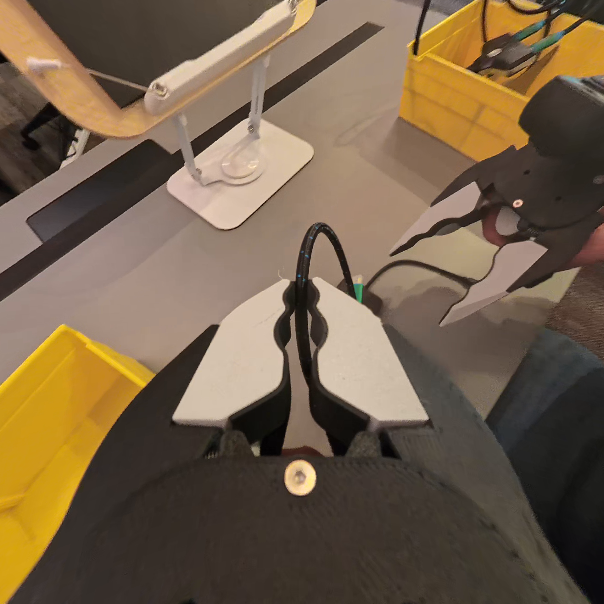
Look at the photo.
1. Guess how far the white stand at column 242, row 176 is from the lens. A rough figure will do.
420 millimeters
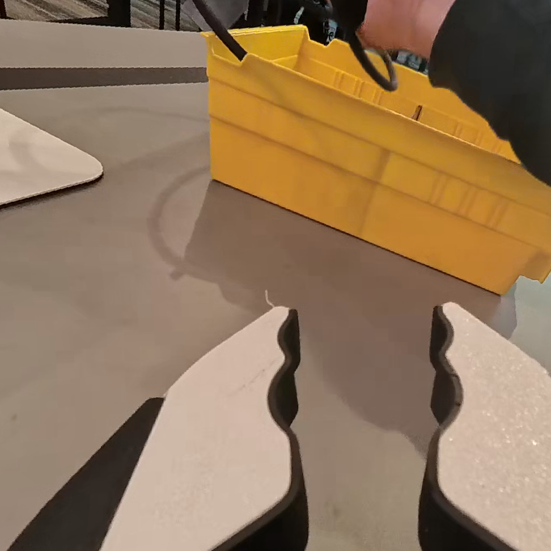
2. Guess how far the point at column 330, row 76 is from the lens. A rough figure will do.
525 millimeters
